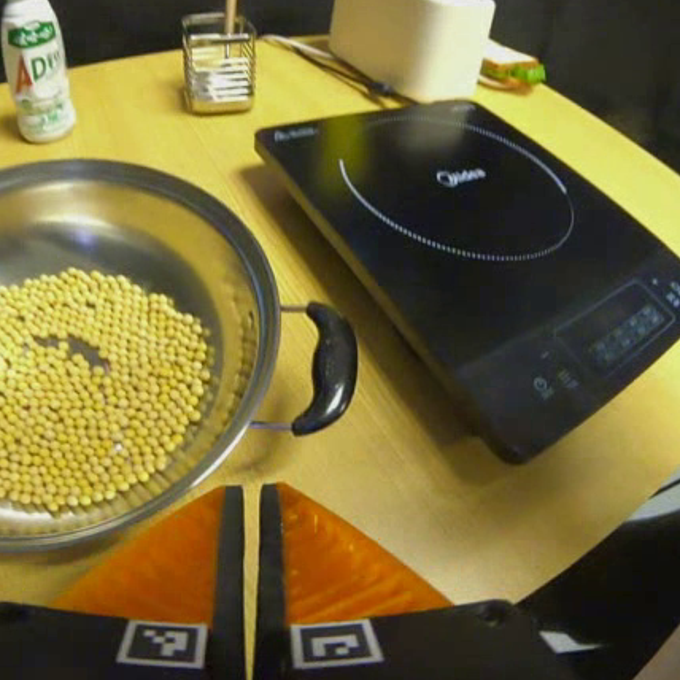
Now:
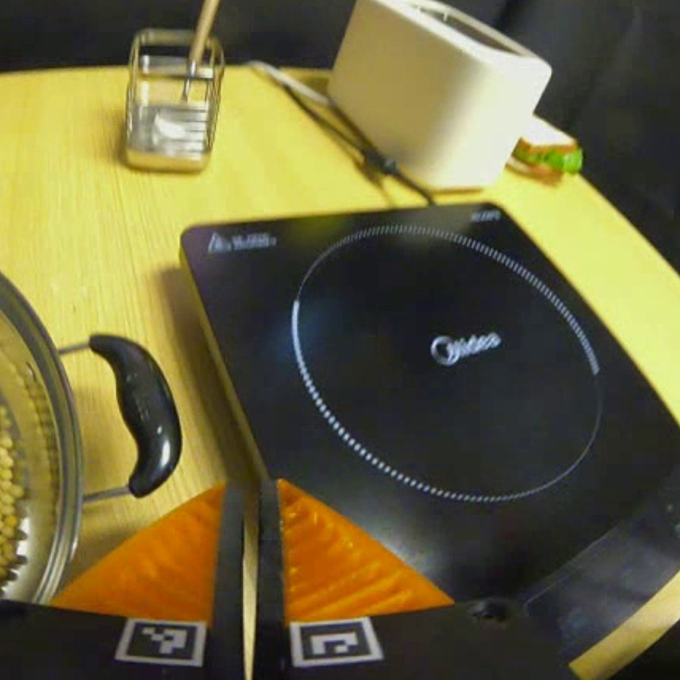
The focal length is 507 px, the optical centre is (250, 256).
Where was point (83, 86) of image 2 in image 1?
[138, 68]
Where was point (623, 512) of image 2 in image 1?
[612, 277]
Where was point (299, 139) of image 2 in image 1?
[315, 83]
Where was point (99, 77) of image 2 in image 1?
[148, 60]
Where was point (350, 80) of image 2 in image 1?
[344, 36]
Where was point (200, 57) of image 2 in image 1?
[233, 29]
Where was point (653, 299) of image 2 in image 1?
[621, 167]
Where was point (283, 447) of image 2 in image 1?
[357, 233]
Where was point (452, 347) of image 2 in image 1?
[451, 176]
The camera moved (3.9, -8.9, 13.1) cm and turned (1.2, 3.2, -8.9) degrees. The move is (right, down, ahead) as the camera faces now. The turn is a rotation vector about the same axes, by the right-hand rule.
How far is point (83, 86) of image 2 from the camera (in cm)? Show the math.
Match in image 1: (138, 68)
Lens distortion: too large to triangulate
Depth ≈ 51.3 cm
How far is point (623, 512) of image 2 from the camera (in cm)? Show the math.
Match in image 1: (612, 277)
Lens distortion: too large to triangulate
Depth ≈ 17.2 cm
